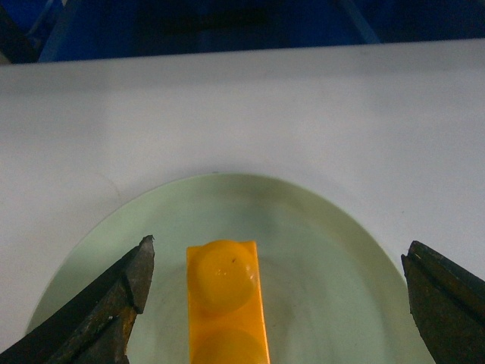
the yellow block seen at (225, 299) side-to-side offset:
Left: 0.7in
